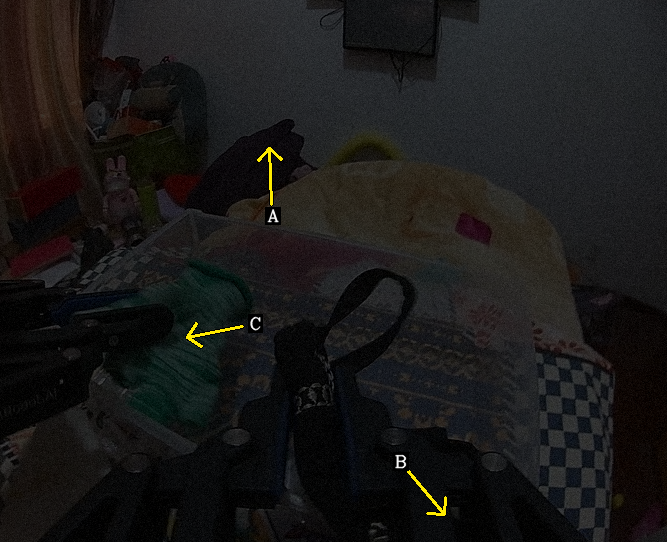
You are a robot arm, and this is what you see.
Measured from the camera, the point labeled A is 869 mm away.
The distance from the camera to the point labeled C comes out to 153 mm.
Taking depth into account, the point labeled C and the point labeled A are 818 mm apart.
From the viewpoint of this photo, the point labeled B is 47 mm away.
